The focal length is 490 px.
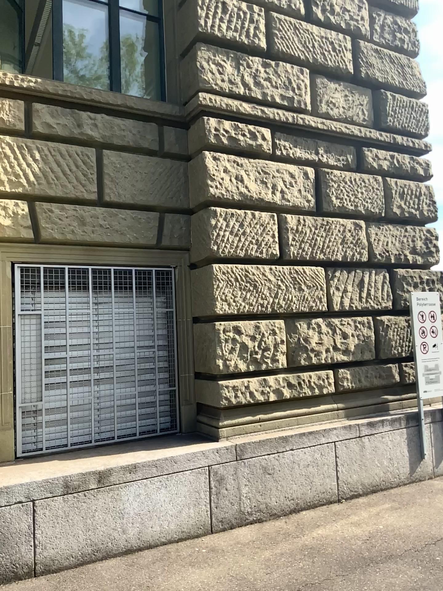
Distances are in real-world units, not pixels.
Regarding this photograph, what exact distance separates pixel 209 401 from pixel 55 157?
244 cm

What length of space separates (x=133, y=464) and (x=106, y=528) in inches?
18.0

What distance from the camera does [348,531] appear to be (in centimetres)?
379

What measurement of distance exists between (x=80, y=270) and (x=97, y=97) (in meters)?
1.50

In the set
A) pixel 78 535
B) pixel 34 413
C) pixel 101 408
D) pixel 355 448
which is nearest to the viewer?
pixel 78 535

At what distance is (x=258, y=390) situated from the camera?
4.36 metres

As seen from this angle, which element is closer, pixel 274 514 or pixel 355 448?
pixel 274 514

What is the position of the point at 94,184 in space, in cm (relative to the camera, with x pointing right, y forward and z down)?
(-107, 420, -89)

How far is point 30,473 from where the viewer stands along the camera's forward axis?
339 centimetres

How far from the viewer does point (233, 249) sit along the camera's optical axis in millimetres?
4398

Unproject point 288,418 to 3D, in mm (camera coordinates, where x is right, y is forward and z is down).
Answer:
(623, 4516, 1181)

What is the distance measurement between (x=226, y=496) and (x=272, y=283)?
1866 mm

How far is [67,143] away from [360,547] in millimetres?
3844

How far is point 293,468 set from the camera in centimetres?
426

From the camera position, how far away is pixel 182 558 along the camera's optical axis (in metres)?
3.43

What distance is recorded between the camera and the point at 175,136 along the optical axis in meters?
4.60

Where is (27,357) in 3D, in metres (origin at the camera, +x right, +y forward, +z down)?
(-1.53, 3.91, 0.55)

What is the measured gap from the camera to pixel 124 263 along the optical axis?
4.36 m

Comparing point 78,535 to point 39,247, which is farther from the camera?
point 39,247

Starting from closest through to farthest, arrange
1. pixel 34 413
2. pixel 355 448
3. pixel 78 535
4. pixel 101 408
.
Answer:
1. pixel 78 535
2. pixel 34 413
3. pixel 101 408
4. pixel 355 448

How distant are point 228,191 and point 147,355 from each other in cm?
165

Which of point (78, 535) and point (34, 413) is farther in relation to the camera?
point (34, 413)

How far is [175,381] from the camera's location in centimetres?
453
